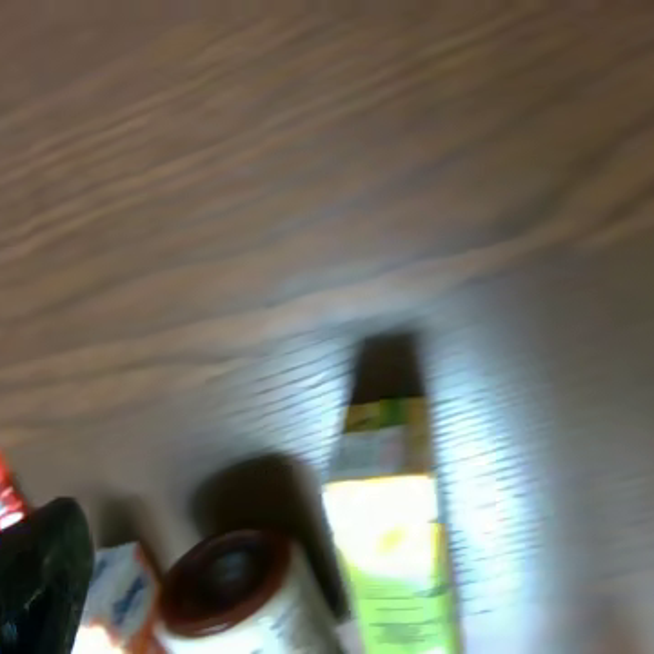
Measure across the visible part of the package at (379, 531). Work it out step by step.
Actual size ≈ 4.0 cm
Edge pixels: (333, 539), (441, 522)
Size in pixels = √((441 - 333)² + (539 - 522)²) = 109 px
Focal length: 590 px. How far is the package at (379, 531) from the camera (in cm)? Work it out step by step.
Depth = focal length × actual size / size in pixels = 590 × 4.0 / 109 = 21.7 cm
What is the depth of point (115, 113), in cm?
22.1
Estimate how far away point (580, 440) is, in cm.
25.6
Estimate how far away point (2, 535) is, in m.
0.078
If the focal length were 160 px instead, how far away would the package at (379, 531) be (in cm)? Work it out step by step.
Depth = focal length × actual size / size in pixels = 160 × 4.0 / 109 = 5.9 cm
